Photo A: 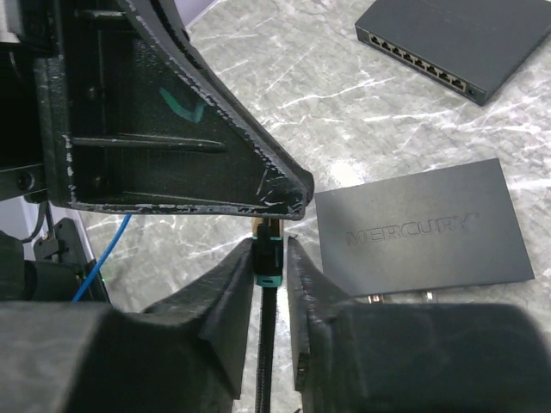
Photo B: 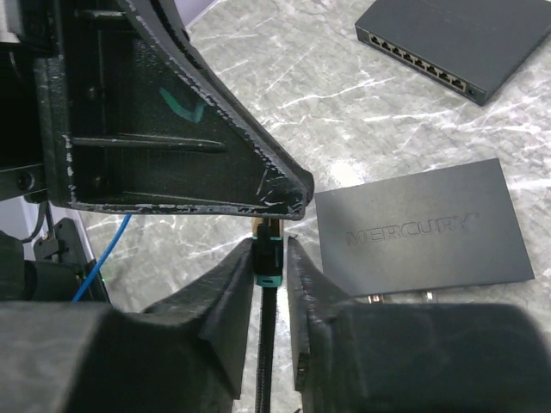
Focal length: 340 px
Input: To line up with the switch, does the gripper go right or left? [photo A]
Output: right
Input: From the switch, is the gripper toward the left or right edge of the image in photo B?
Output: left
